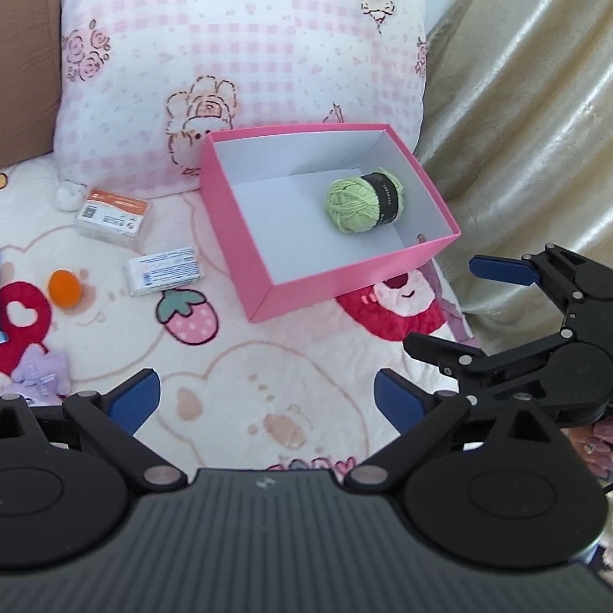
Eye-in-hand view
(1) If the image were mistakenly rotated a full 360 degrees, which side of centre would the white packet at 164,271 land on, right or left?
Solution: Left
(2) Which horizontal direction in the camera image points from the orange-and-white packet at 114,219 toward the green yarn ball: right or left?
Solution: Right
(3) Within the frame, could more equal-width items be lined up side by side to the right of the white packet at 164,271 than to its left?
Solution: Yes
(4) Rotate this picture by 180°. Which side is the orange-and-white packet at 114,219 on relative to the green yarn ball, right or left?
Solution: Right
